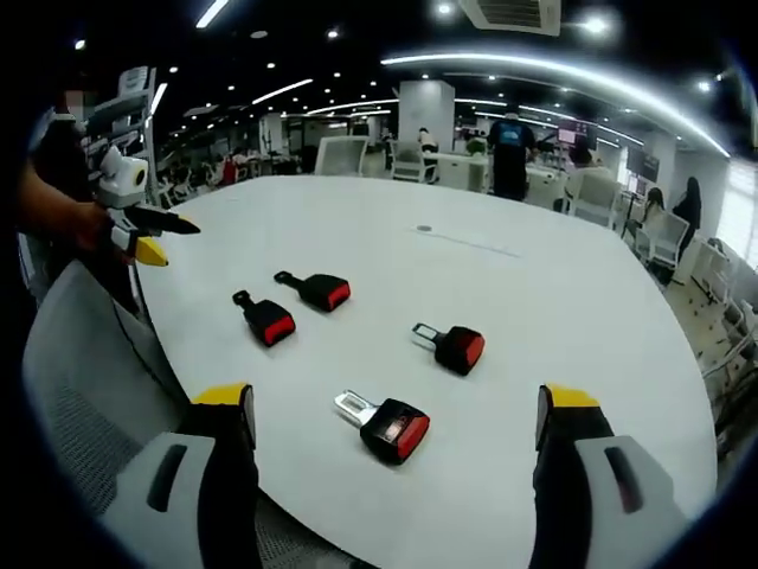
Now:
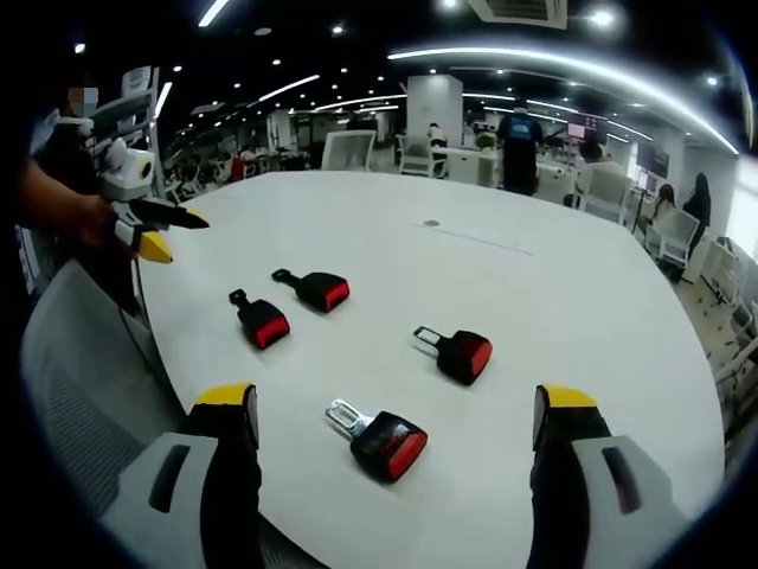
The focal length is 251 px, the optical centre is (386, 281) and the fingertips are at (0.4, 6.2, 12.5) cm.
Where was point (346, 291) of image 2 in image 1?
[347, 291]
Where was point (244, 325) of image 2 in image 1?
[251, 324]
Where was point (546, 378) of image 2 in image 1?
[543, 375]
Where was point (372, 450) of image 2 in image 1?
[381, 434]
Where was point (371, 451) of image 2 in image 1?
[380, 434]
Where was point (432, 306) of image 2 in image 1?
[428, 304]
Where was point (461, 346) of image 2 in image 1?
[456, 340]
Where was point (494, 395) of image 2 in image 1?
[489, 384]
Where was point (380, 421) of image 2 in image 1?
[387, 407]
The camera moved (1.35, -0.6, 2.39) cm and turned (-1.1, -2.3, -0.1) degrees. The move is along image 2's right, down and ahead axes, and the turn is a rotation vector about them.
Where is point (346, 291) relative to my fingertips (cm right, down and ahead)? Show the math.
In image 1: (347, 291)
Lens distortion: small
Without the rotation = (347, 291) rotated by (1.1, 2.3, 0.1) degrees = (357, 286)
Shift in x = 357 - 346 = 11 px
Pixels from centre = 357 - 386 = -29 px
Depth = (focal length * move right - pixels from centre * move ahead) / shift = (251 * 1.35 - (-29) * 2.39) / 11 = (338.85 - (-69.31)) / 11 = 408.16 / 11 = 37.1 cm
Right of the camera ~ -6.0 cm
Down from the camera ~ 1.3 cm
From the fingertips = (right, down, depth) - fingertips = (-6.0, 1.3, 37.1) - (0.4, 6.2, 12.5) = (-6.4, -4.9, 24.6) cm
Would the fingertips close on that exact spot? no
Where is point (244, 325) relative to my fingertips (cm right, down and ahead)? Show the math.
In image 1: (251, 324)
Lens distortion: too large to triangulate
Estimated depth ~ 28.8 cm
Right of the camera ~ -18.6 cm
Down from the camera ~ 5.7 cm
From the fingertips = (right, down, depth) - fingertips = (-18.6, 5.7, 28.8) - (0.4, 6.2, 12.5) = (-19.0, -0.5, 16.3) cm
Would the fingertips close on that exact spot? no
